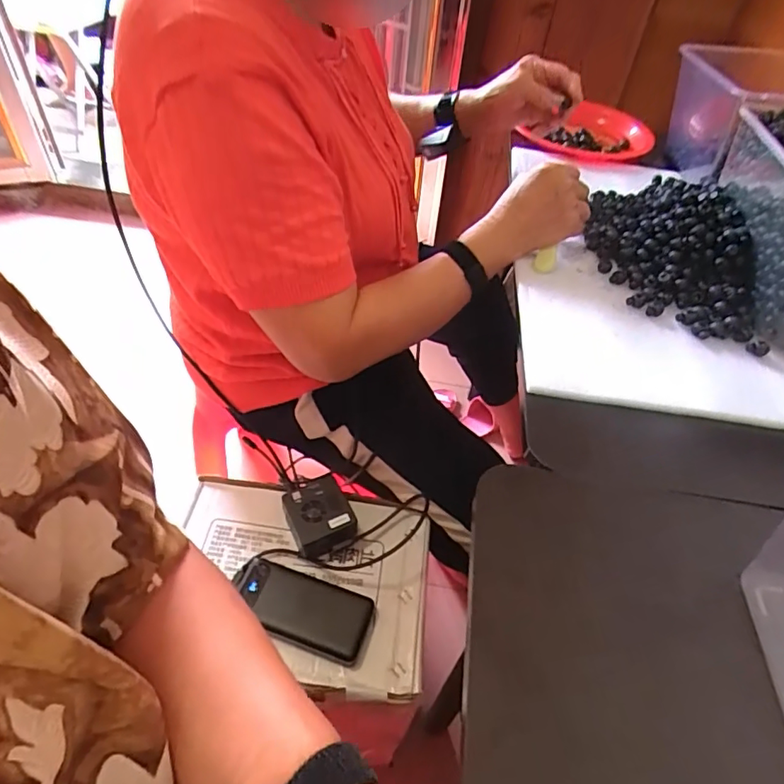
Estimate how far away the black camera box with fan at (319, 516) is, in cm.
67.6
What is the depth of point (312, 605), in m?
0.606
